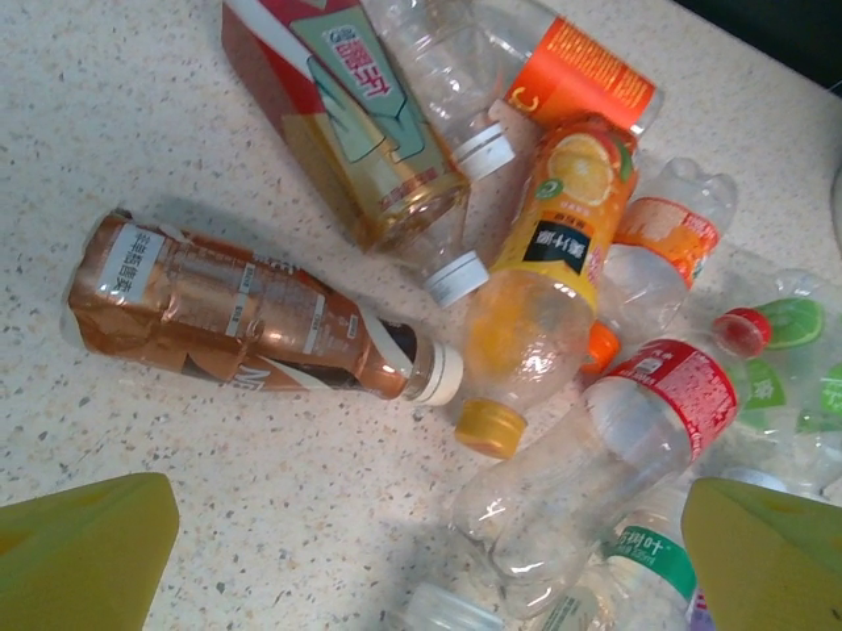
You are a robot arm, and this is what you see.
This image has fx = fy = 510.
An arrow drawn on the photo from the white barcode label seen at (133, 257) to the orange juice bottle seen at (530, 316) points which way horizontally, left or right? right
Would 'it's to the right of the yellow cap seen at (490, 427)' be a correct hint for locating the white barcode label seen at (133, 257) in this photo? no
